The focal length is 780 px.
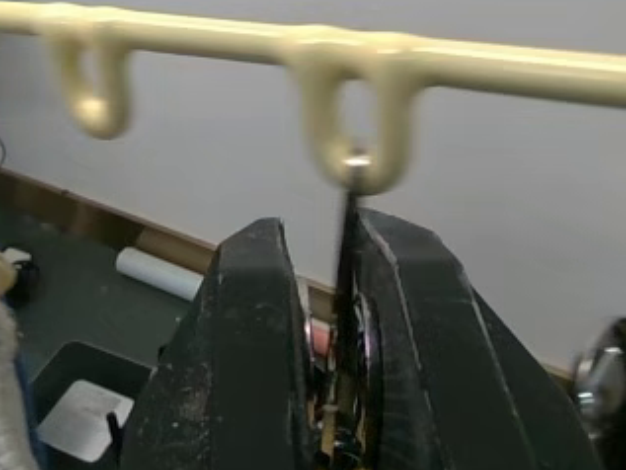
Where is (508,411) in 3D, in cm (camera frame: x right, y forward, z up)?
(1.6, 6.7, -1.5)

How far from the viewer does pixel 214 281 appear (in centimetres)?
8.1

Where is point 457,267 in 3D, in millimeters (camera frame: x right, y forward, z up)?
(15, 83, -3)

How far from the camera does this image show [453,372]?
70mm

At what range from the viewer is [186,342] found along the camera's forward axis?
0.075 metres

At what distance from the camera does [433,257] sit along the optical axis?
8.4 centimetres

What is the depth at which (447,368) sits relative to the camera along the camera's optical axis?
0.230ft

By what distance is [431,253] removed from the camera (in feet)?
0.279

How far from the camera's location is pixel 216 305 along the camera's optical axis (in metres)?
0.077

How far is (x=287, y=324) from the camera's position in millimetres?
73

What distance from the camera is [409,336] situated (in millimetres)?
73

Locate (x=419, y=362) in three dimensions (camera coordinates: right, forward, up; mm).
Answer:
(9, 70, -11)
